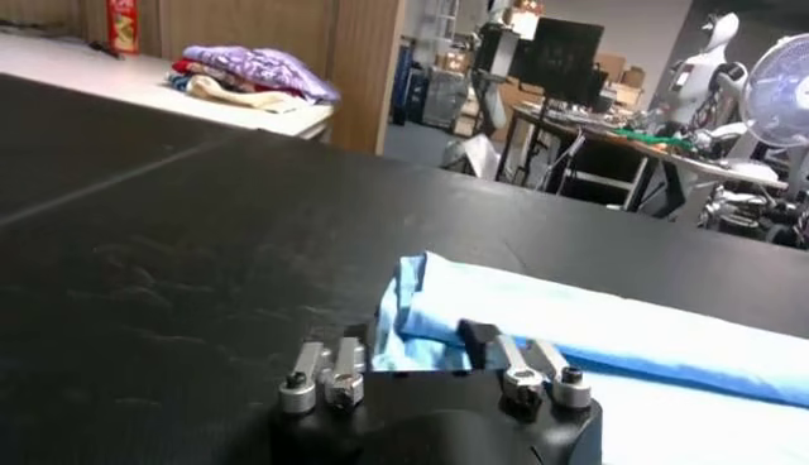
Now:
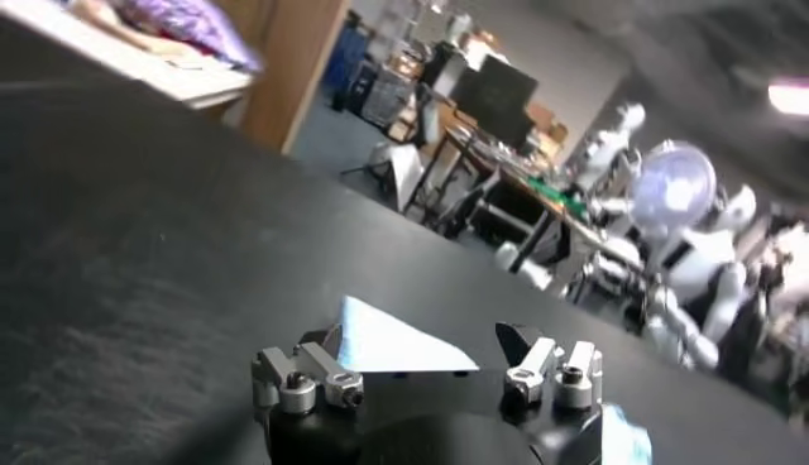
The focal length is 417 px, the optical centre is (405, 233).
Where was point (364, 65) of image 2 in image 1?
[413, 74]
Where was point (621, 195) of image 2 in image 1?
[730, 119]
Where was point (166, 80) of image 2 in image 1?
[274, 125]
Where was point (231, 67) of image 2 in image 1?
[315, 102]
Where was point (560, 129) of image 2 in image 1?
[636, 73]
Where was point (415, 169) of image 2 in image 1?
[491, 158]
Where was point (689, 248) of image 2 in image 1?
out of view
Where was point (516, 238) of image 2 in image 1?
[616, 200]
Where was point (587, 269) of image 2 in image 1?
[711, 208]
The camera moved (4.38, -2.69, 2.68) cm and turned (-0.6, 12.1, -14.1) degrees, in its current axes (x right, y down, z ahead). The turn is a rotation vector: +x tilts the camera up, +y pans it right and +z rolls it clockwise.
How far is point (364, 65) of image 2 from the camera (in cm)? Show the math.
Match in image 1: (413, 74)
Lens distortion: small
Corrected for the turn = (413, 74) rotated by (0.6, -12.1, 14.1) degrees = (365, 64)
Parallax in x = 365 - 364 = 1 px, too small to triangulate
Estimated depth ≈ 657.3 cm
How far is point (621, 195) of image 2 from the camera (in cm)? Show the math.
Match in image 1: (730, 119)
Lens distortion: small
Corrected for the turn = (730, 119) rotated by (0.6, -12.1, 14.1) degrees = (623, 192)
Parallax in y = 192 - 195 = -3 px, too small to triangulate
Estimated depth ≈ 268.4 cm
